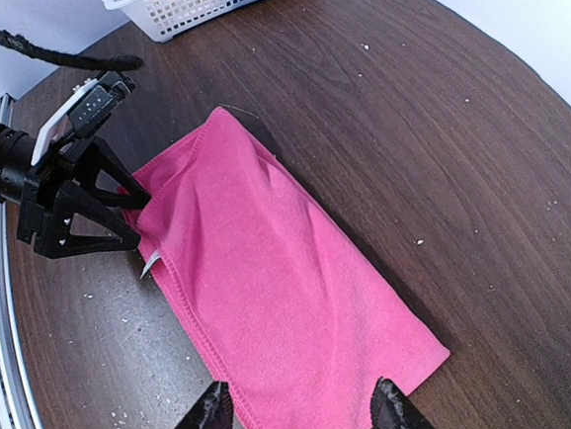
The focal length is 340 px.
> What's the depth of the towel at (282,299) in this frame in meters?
0.24m
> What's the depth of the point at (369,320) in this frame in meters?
0.22m
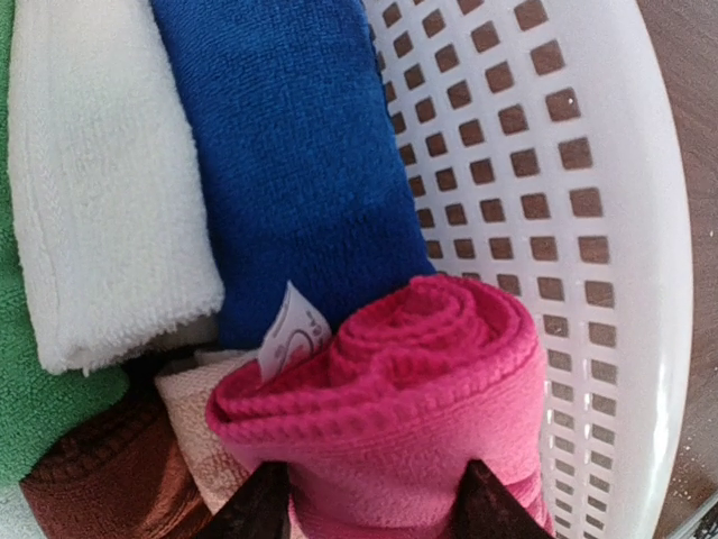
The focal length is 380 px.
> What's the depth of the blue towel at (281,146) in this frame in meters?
0.07m
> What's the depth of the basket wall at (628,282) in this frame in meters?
0.07m
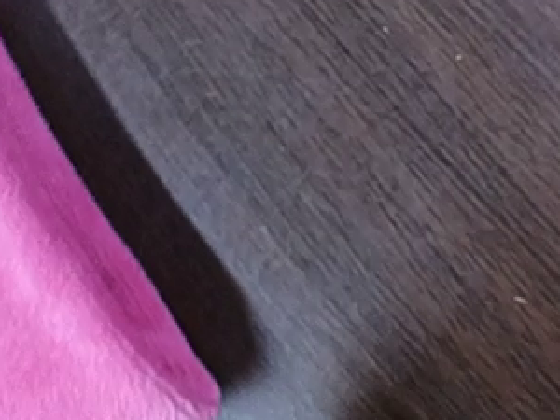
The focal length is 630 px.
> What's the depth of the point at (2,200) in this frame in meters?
0.11m
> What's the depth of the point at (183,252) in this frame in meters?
0.12m
